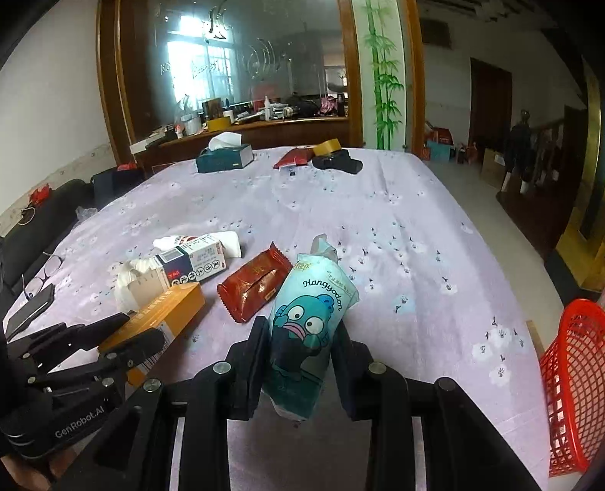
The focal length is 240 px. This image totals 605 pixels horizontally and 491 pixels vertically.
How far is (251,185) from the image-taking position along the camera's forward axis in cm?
47.9

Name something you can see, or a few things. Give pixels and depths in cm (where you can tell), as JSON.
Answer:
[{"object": "cartoon fish", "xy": [312, 315], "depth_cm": 10.2}, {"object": "red mesh basket", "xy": [577, 384]}]

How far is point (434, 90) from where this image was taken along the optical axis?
296.7 centimetres

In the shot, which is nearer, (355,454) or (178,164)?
(355,454)

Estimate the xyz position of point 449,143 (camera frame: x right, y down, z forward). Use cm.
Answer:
(247.4, -177.1, 316.7)

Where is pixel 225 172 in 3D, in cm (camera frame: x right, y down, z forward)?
(-20.5, -20.0, 59.1)

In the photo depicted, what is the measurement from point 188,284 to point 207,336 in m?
0.049

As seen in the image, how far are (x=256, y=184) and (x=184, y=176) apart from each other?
0.311 m

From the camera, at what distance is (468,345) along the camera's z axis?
145 mm

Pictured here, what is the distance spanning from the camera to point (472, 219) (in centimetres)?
177.2

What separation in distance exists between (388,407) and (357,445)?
3.52 inches

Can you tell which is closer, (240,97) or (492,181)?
(240,97)

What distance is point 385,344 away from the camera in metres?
0.162

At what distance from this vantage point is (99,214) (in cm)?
50.4

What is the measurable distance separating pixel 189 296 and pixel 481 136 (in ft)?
16.017

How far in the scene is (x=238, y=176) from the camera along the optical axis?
54.5cm

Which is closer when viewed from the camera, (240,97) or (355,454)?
(355,454)

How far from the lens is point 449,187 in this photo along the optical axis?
2.332 metres
